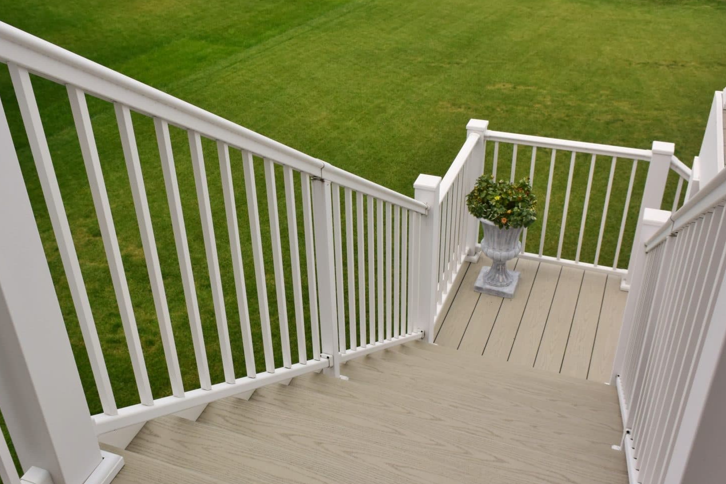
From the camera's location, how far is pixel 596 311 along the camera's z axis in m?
4.42

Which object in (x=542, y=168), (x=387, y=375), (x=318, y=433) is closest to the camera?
(x=318, y=433)

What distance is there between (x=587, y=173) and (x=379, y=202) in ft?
11.4

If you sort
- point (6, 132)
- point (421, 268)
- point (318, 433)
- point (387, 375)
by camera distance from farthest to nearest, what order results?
point (421, 268) → point (387, 375) → point (318, 433) → point (6, 132)

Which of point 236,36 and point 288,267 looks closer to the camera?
point 288,267

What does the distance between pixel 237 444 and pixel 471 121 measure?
2960 mm

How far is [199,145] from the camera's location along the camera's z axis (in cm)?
173

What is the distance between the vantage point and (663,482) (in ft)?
5.31

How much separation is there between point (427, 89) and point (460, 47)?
1.33m

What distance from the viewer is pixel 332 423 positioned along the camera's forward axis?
7.77 ft

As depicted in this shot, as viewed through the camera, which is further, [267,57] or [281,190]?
[267,57]

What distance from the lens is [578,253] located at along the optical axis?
15.6ft

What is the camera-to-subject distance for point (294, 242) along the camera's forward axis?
7.31ft

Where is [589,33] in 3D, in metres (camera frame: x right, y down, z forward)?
(2.76, -2.55, 9.08)

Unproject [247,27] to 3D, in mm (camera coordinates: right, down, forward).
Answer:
(-1420, -2628, 8843)

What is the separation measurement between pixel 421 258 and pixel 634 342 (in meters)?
1.19

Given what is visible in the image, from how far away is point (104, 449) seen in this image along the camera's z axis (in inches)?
68.9

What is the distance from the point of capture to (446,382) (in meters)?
3.10

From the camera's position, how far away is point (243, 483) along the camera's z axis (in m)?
1.84

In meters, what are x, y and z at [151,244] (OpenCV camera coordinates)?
(-0.50, 0.01, 1.68)

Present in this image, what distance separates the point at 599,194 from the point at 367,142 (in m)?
2.00

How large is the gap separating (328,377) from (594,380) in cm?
169

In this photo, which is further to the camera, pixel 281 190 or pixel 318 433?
pixel 281 190
